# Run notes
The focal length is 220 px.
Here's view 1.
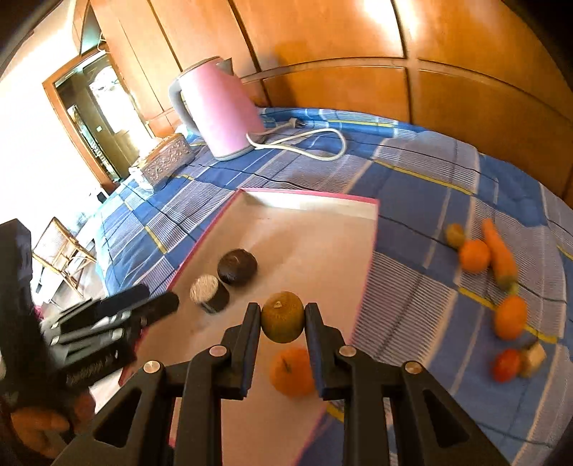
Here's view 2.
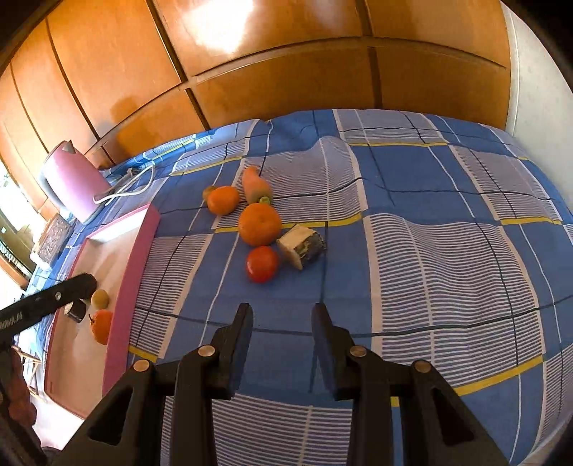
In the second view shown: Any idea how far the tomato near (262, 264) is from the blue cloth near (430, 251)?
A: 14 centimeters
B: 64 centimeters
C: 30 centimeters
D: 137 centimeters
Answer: A: 14 centimeters
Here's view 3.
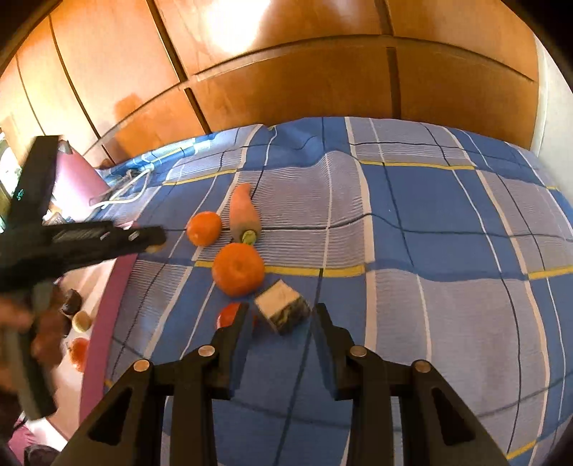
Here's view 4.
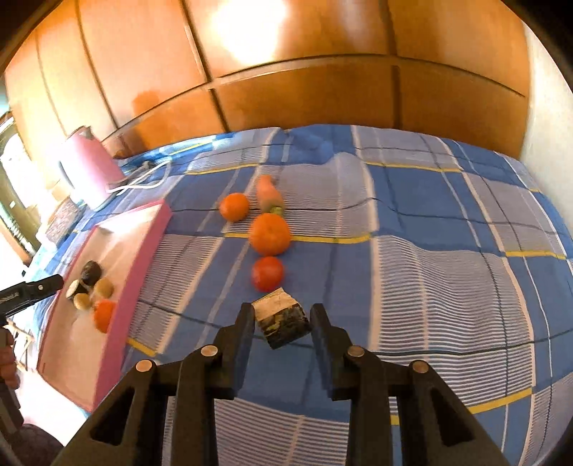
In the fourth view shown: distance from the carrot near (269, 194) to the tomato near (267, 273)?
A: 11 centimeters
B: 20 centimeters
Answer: A: 11 centimeters
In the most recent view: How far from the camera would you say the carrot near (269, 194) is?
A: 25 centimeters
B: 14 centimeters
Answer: A: 25 centimeters
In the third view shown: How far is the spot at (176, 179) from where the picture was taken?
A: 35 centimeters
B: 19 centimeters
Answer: A: 35 centimeters
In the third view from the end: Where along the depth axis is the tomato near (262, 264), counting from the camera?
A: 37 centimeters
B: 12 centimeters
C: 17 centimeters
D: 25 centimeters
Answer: C: 17 centimeters
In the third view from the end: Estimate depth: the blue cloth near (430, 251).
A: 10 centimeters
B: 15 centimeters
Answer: B: 15 centimeters
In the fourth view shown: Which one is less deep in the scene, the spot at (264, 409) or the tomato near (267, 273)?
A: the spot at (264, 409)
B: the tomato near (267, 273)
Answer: A: the spot at (264, 409)
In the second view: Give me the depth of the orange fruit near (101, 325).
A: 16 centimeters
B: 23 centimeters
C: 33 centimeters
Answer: A: 16 centimeters
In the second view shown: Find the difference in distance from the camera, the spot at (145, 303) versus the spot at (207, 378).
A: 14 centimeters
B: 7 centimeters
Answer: A: 14 centimeters
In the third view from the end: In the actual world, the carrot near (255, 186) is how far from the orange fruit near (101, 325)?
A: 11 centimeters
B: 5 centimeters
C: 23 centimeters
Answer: C: 23 centimeters
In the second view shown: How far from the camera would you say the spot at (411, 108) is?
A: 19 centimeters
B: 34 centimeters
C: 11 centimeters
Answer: B: 34 centimeters
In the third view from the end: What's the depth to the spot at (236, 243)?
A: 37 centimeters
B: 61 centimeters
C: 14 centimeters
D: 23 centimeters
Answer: D: 23 centimeters
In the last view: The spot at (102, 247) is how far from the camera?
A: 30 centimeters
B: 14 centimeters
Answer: A: 30 centimeters
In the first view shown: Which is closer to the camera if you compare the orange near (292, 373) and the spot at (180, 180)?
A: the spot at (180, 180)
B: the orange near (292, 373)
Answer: B: the orange near (292, 373)
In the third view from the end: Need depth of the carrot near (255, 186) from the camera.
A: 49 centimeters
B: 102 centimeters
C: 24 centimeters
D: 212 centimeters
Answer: C: 24 centimeters
